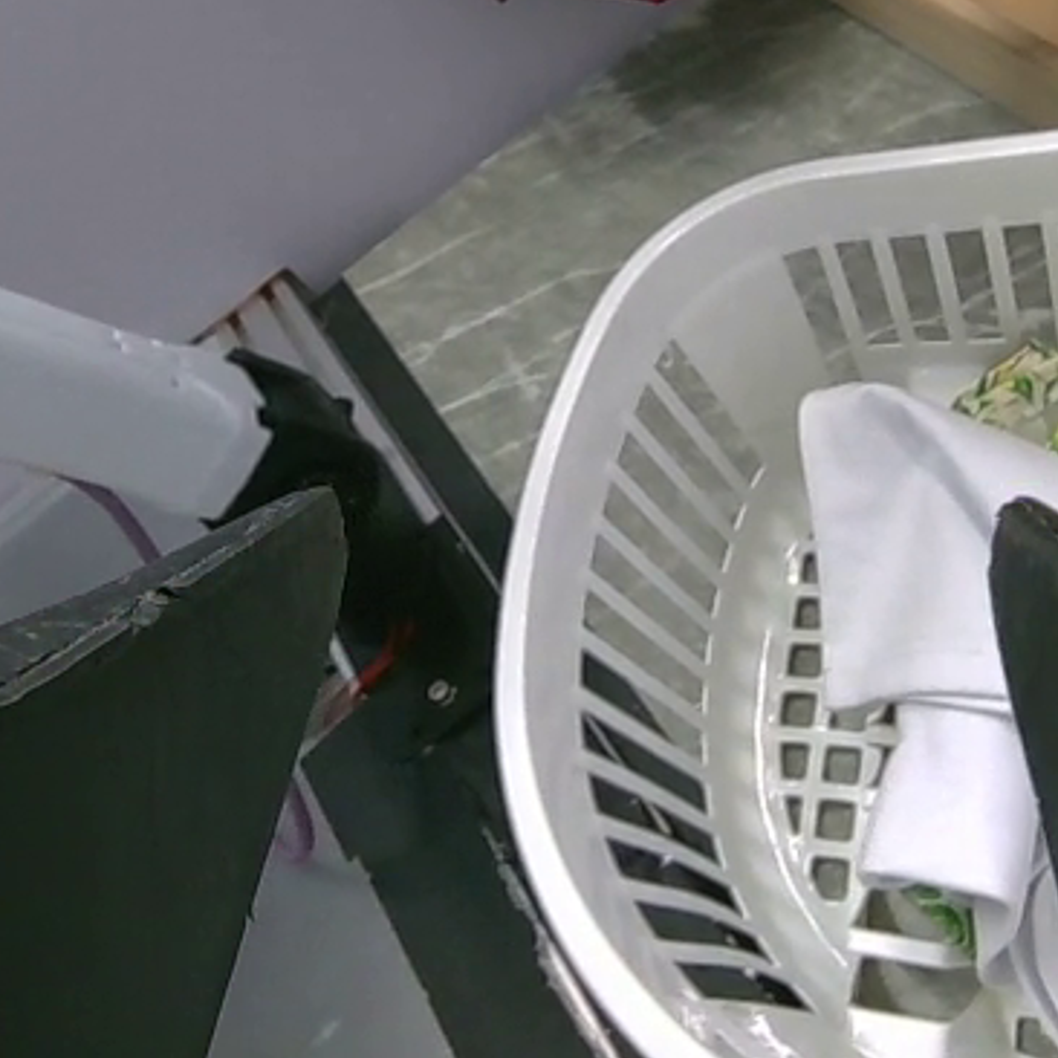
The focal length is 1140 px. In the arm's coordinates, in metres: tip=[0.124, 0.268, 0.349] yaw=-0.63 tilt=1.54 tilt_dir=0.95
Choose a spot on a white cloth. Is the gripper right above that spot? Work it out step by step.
White cloth: at (912, 481)
Going straight down, the gripper lands at: (1007, 933)
Offset right in the image ≈ -0.008 m
Offset up in the image ≈ 0.152 m
Image right, in the arm's axes = (cos(yaw), sin(yaw)) = (cos(-0.63), sin(-0.63)) = (0.808, -0.589)
Image up, in the arm's axes = (-sin(yaw), cos(yaw)) = (0.589, 0.808)
Move = offset right * image right + offset up * image up = -0.008 * (0.808, -0.589) + 0.152 * (0.589, 0.808) = (0.083, 0.128) m
New position = tip + move = (0.124, 0.268) + (0.083, 0.128) = (0.207, 0.396) m
Distance to move = sqrt(0.083^2 + 0.128^2) = 0.153 m
Lined up (within 0.02 m)? 0.153 >= 0.02, so no
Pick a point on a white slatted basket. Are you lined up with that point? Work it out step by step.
White slatted basket: at (686, 784)
Going straight down, the gripper lands at: (1007, 933)
Offset right in the image ≈ -0.122 m
Offset up in the image ≈ 0.072 m
Image right, in the arm's axes = (cos(yaw), sin(yaw)) = (cos(-0.63), sin(-0.63)) = (0.808, -0.589)
Image up, in the arm's axes = (-sin(yaw), cos(yaw)) = (0.589, 0.808)
Move = offset right * image right + offset up * image up = -0.122 * (0.808, -0.589) + 0.072 * (0.589, 0.808) = (-0.056, 0.130) m
New position = tip + move = (0.124, 0.268) + (-0.056, 0.130) = (0.068, 0.398) m
Distance to move = sqrt((-0.056)^2 + 0.130^2) = 0.142 m
Lined up (within 0.02 m)? 0.142 >= 0.02, so no
